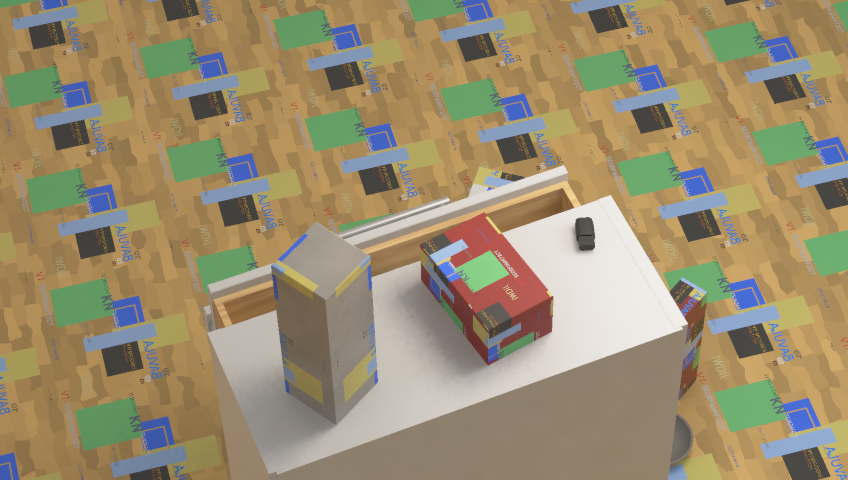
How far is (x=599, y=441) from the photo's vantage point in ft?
8.057

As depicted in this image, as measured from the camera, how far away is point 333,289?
211.8cm

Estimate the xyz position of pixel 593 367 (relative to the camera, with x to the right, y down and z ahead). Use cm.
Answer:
(17.5, 13.2, 233.4)

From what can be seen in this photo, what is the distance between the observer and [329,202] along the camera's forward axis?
3060 mm

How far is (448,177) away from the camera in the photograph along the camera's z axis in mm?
3082

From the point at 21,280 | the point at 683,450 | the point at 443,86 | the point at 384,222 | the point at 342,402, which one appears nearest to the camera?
the point at 342,402

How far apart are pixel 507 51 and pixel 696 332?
63.2 centimetres

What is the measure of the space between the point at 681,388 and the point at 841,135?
501 mm

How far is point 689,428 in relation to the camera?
2.803 meters

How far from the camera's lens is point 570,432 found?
2.416m

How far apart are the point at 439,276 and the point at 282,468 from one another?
259 mm

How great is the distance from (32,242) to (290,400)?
2.752 feet

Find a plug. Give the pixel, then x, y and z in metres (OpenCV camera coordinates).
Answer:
(585,233), at (0.172, -0.007, 2.409)

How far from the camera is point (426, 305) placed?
237.1cm

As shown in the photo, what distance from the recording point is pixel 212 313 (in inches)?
96.25

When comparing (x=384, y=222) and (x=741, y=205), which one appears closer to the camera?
(x=384, y=222)

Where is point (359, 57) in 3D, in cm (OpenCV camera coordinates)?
(-9.2, -26.0, 322.0)
